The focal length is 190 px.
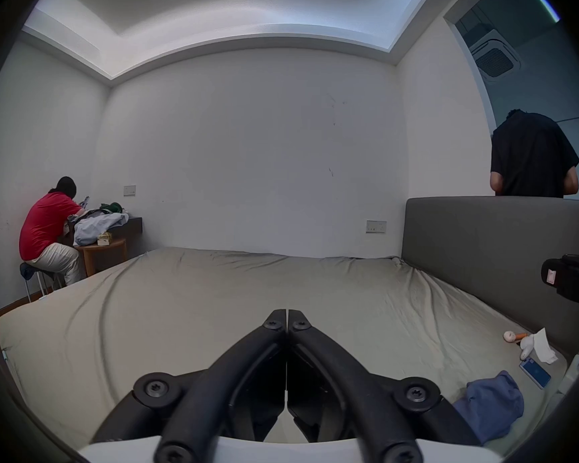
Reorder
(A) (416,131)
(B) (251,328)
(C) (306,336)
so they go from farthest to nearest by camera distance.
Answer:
(A) (416,131)
(B) (251,328)
(C) (306,336)

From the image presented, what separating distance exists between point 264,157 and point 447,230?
1.316m

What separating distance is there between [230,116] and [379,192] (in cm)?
132.4

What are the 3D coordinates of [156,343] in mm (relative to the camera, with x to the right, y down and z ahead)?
(-368, 314, 383)

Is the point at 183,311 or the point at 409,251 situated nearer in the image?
the point at 183,311

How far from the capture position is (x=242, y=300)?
714 millimetres

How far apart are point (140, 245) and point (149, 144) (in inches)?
36.71

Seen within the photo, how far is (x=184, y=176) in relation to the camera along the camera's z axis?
134.5 centimetres

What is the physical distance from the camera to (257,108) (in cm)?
127.9

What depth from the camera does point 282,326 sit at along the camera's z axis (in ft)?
0.291

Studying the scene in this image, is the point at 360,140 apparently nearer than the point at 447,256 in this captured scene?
No

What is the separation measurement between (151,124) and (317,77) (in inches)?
60.61

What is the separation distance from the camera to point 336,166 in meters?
1.342

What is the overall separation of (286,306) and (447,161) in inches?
49.73

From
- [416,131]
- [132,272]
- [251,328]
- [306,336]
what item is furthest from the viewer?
[416,131]

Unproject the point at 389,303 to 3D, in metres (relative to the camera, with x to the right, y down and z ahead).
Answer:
(0.423, 0.309, 0.700)

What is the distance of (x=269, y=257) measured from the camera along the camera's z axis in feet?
4.363

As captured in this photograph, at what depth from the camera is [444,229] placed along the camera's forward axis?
2.902ft

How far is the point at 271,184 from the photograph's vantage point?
136.1cm

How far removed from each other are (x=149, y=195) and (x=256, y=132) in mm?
1077

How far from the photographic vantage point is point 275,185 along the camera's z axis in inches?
53.64

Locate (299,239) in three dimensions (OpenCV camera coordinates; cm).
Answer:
(7.3, 5.9, 141.6)

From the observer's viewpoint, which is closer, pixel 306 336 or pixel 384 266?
pixel 306 336
